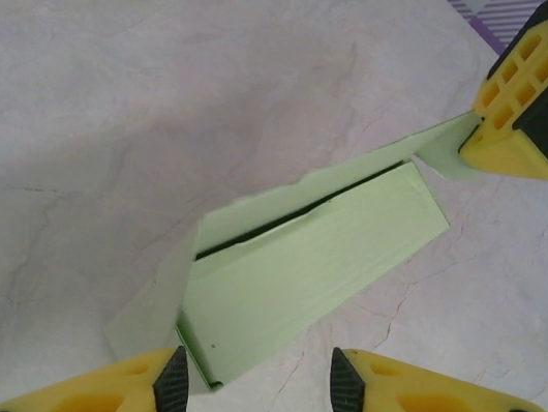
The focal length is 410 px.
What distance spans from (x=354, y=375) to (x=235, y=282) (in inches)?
2.66

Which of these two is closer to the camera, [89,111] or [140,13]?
[89,111]

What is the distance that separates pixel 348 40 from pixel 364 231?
332mm

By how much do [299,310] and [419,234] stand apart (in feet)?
0.258

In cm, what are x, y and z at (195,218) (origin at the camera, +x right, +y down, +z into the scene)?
(-5.3, 0.9, 27.3)

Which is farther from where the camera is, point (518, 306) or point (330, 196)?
point (518, 306)

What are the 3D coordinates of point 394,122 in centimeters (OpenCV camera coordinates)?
(11.9, -8.2, 41.0)

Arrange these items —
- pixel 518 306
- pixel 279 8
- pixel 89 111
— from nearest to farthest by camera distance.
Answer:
pixel 89 111 < pixel 518 306 < pixel 279 8

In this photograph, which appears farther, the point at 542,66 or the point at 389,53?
the point at 389,53

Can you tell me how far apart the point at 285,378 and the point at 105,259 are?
13.2 centimetres

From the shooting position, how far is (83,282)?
0.741ft

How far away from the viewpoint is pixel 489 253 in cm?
37.9

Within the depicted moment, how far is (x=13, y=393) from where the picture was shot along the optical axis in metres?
0.190

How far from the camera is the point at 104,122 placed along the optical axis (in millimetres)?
278

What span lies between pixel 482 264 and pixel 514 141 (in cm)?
23.3

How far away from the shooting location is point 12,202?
0.229 metres

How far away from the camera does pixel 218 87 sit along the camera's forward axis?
33.6cm

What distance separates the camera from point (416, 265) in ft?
1.099

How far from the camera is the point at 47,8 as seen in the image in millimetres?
302

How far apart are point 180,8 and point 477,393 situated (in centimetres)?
37.7

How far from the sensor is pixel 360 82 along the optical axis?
0.417 metres

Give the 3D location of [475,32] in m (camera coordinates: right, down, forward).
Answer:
(0.278, -0.240, 0.576)

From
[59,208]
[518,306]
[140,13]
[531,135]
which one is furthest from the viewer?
[518,306]
